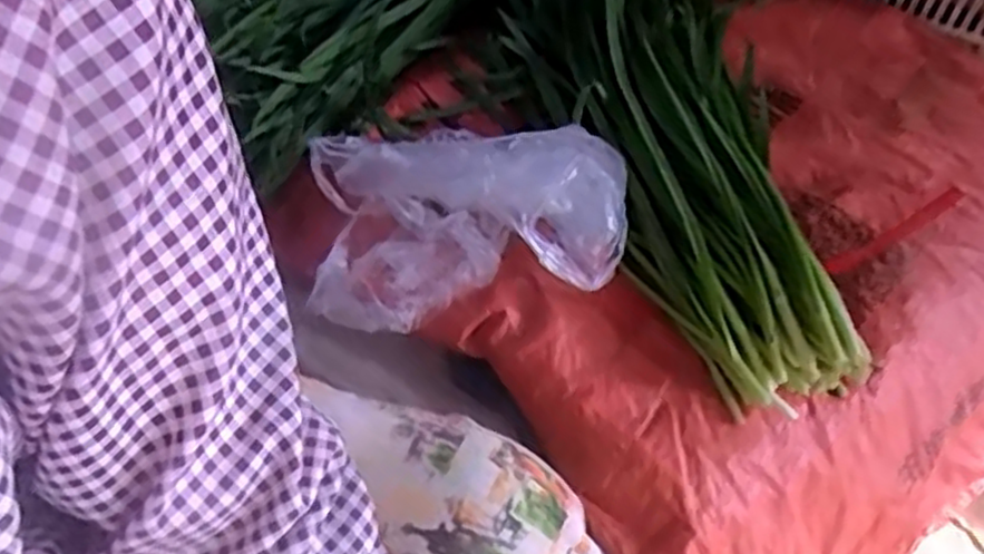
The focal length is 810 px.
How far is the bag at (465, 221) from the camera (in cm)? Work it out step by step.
Edge pixels: (323, 261), (624, 251)
Actual size ~ 19.1 cm
Size in the image = sqrt((624 - 323)**2 + (261 - 251)**2) = 301 px
Distance = focal length * actual size / size in the image = 810 * 19.1 / 301 = 51.4 cm
